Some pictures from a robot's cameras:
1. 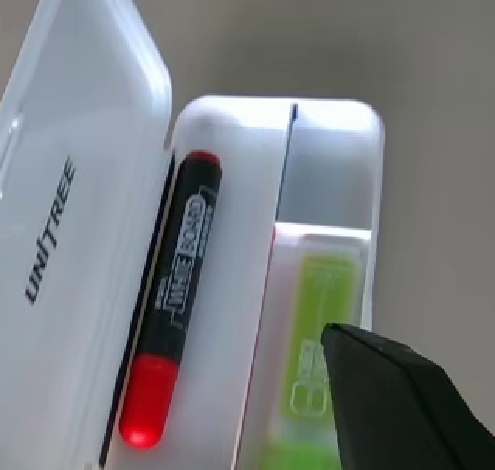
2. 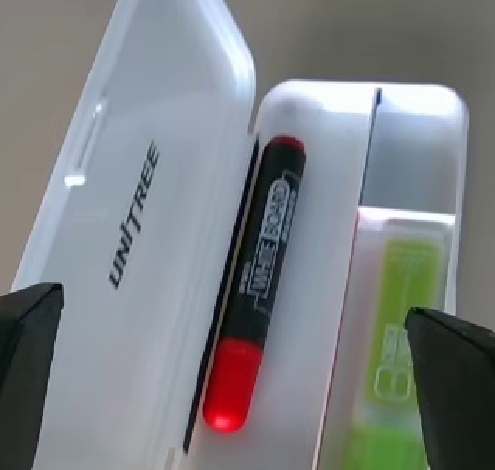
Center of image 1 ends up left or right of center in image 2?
Right
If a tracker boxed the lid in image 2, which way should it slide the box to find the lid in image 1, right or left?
Left
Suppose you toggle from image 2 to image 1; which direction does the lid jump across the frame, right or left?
Left
